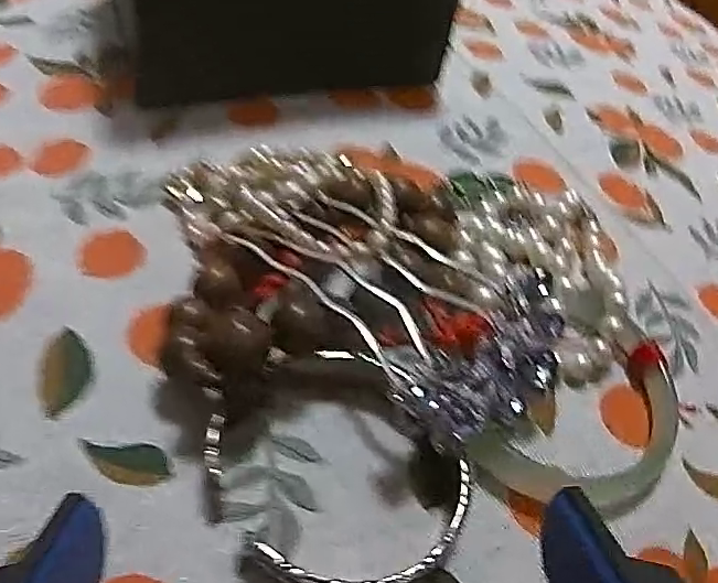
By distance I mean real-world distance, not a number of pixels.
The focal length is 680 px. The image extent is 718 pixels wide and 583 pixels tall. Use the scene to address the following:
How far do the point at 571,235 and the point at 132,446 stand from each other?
153mm

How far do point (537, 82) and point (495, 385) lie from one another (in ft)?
0.661

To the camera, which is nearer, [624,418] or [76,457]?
[76,457]

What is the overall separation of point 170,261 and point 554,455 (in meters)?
0.119

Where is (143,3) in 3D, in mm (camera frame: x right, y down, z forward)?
(-71, -97, 205)

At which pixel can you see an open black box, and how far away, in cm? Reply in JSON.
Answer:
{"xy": [282, 14], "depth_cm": 22.9}

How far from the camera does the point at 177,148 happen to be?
8.96 inches

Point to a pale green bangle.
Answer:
(613,466)

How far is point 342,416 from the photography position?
165mm

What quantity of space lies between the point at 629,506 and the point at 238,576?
9.9cm

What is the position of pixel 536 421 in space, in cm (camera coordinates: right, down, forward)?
(4.7, 3.4, 17.4)

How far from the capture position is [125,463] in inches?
5.75

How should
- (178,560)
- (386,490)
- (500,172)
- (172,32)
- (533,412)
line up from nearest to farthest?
(178,560), (386,490), (533,412), (172,32), (500,172)

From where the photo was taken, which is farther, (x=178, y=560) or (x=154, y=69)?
(x=154, y=69)

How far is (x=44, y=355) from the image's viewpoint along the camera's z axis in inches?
6.36

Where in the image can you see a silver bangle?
[360, 571]

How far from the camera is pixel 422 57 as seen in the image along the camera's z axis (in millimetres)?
267

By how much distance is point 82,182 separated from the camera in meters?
0.209

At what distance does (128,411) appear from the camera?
0.155 metres

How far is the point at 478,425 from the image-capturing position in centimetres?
15.1
